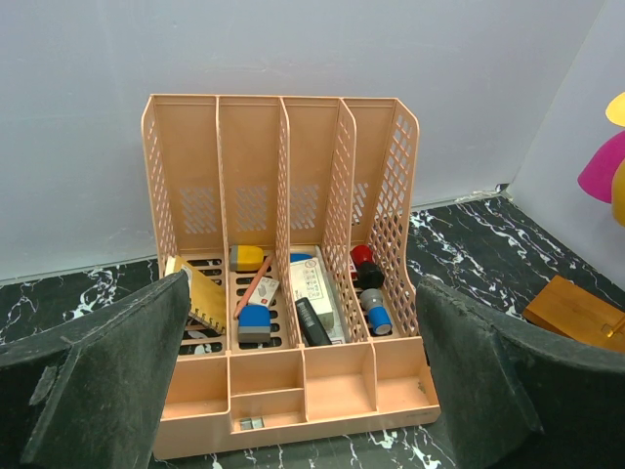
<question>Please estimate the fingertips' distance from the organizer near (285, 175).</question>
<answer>34.9 centimetres</answer>
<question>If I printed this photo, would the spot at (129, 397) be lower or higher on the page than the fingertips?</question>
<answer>lower</answer>
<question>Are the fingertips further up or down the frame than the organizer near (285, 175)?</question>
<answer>down</answer>
